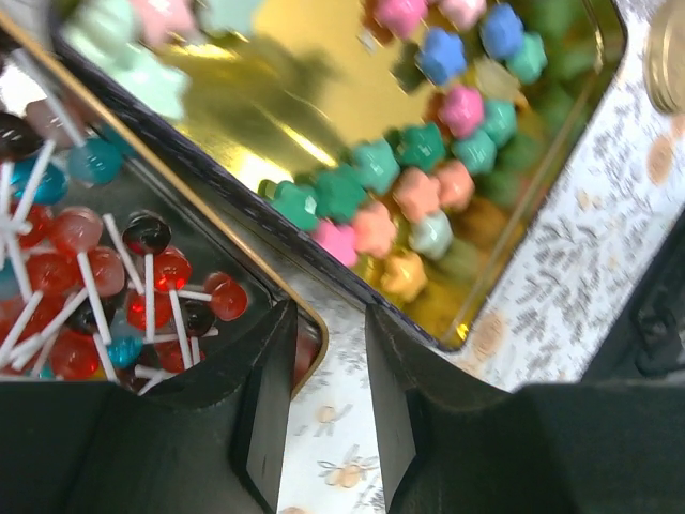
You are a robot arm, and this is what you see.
The straight-line distance between the gripper tips and the round gold lid at (665, 54) is 318 mm.
The approach depth from the fingertips to the gold tin at (65, 79) is about 28 mm.
I need to move sideways to line up with the gold tin at (65, 79), and the move is 72 mm to the left.
